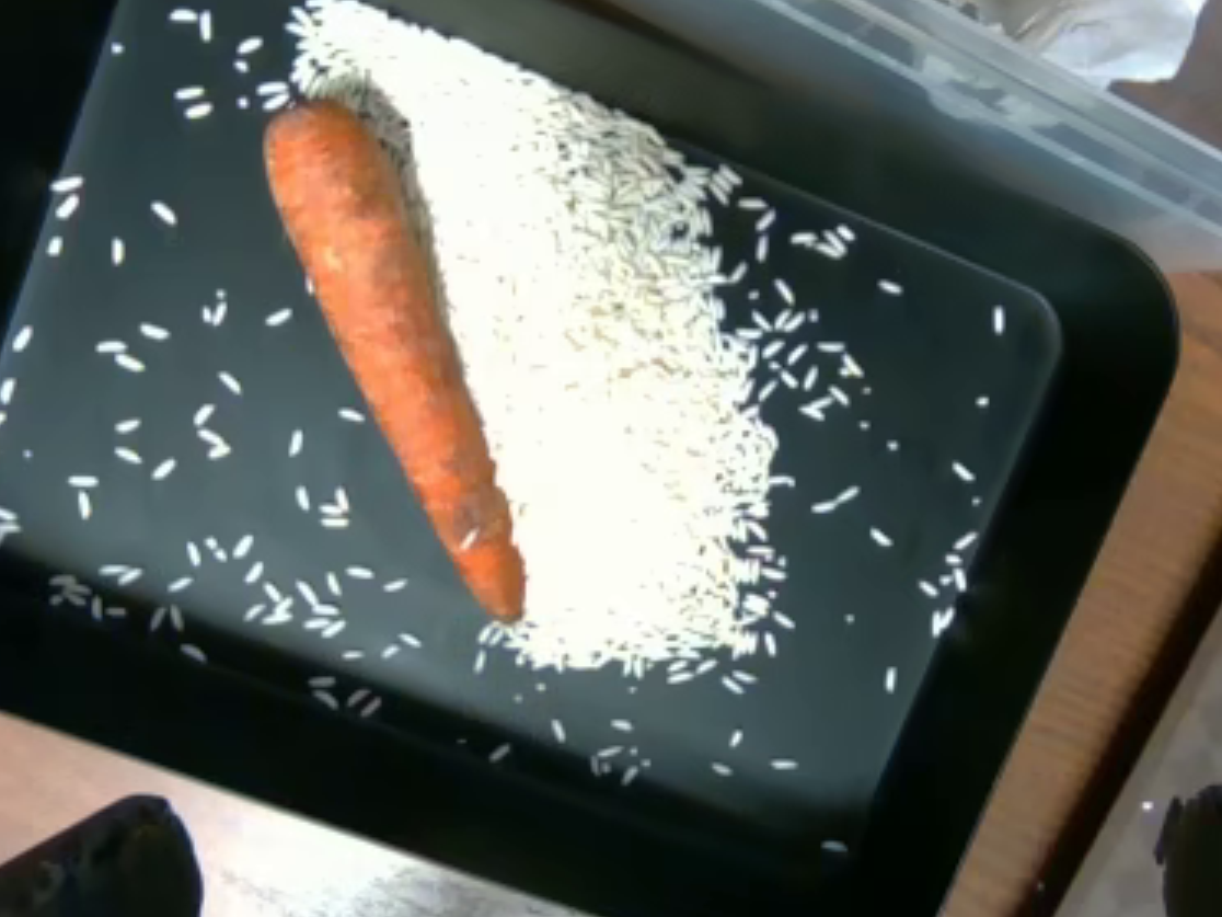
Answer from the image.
What gripper opening do I need for the carrot @ (330, 172) in cm?
2.4 centimetres
How long do you think the carrot @ (330, 172) is in cm?
12.8 centimetres
I want to know how far the carrot @ (330, 172) is from the camera. Answer in cm.
23.5 centimetres
